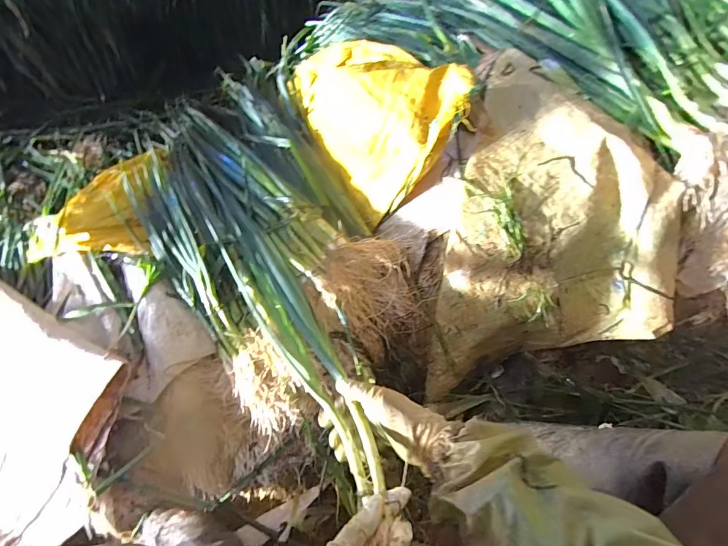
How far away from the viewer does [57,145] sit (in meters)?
0.911

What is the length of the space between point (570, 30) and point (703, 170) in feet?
0.884

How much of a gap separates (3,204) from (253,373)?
2.438 ft

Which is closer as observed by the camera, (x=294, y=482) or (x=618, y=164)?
(x=618, y=164)

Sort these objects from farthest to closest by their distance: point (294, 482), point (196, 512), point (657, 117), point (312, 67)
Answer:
point (312, 67) > point (294, 482) > point (196, 512) > point (657, 117)

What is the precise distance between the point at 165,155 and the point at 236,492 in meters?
0.637

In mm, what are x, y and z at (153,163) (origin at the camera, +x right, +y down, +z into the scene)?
(-410, -212, 763)

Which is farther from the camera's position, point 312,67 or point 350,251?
point 312,67

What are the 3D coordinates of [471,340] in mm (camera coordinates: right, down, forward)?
(166, 104, 609)

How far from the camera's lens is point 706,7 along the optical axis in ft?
1.727

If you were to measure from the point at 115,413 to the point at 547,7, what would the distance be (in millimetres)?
873

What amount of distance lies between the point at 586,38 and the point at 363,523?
0.671 m

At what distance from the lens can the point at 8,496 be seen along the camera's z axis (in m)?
0.574

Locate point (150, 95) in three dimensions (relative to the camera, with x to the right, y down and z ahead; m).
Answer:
(-0.557, -0.464, 1.025)

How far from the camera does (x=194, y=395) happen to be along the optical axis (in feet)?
1.965

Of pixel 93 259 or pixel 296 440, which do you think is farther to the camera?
pixel 93 259

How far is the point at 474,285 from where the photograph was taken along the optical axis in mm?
583

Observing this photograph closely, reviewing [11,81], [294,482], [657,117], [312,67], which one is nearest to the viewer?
[657,117]

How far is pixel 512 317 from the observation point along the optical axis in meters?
0.589

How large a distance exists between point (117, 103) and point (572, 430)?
1204mm

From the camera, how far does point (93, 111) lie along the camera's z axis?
976mm

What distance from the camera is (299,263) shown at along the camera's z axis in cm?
63.5

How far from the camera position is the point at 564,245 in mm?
549
